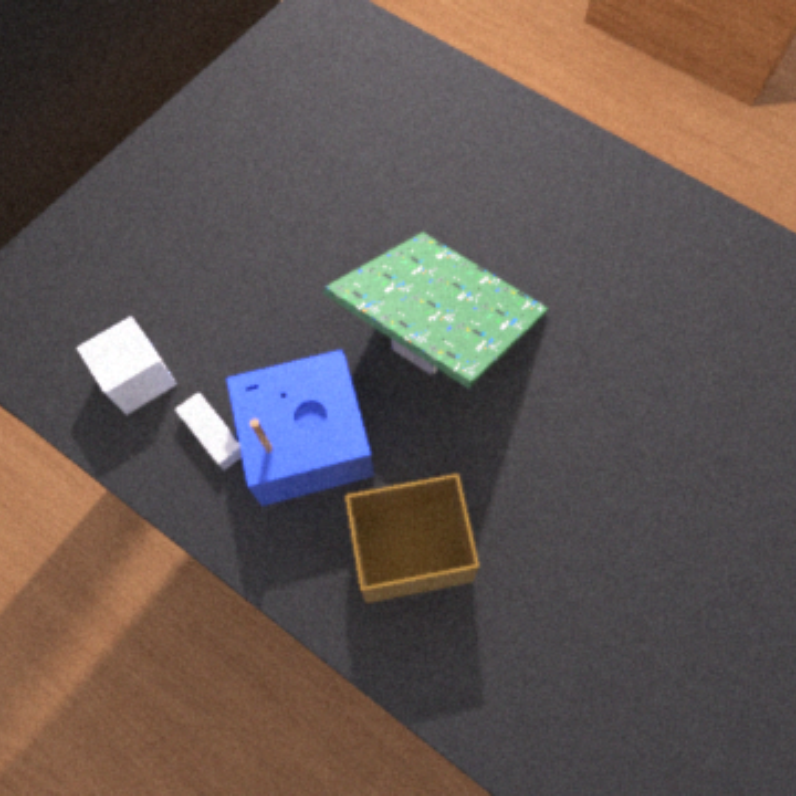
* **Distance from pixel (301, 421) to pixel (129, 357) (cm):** 18.3
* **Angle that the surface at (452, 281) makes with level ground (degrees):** 31
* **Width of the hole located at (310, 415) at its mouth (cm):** 3.0
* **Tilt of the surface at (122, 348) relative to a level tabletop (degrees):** 0
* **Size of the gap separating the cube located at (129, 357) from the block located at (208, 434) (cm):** 3.4
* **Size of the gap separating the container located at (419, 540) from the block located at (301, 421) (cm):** 3.4
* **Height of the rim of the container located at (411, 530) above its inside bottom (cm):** 7.6
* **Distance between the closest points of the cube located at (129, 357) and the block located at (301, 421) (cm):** 7.3
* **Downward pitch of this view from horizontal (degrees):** 67
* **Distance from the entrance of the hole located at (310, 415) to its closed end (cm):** 0.9
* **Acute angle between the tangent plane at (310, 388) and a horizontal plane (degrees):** 0
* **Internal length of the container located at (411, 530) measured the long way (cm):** 9.5
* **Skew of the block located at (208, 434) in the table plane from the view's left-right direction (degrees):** 50
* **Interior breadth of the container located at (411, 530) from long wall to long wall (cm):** 7.8
